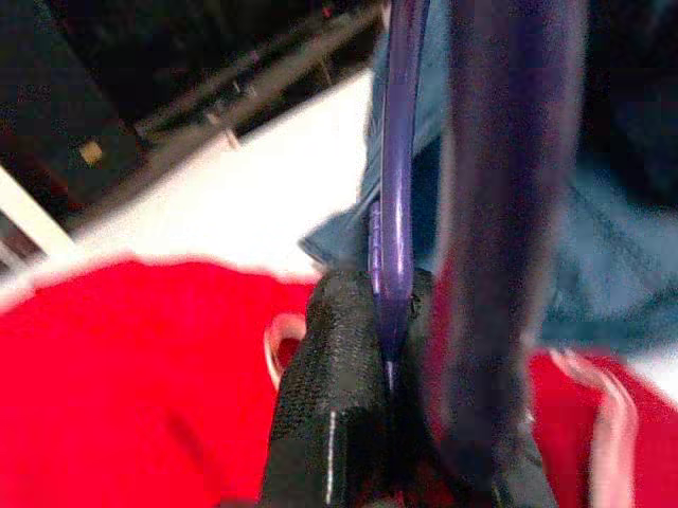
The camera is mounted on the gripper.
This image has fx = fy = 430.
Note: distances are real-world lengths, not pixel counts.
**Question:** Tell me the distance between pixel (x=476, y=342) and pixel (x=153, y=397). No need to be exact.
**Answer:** 26 cm

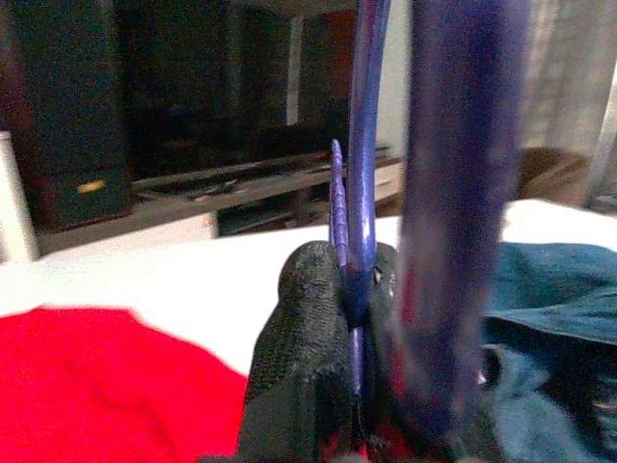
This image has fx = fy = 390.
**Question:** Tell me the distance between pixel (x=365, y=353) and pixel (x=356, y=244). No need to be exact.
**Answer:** 2 cm

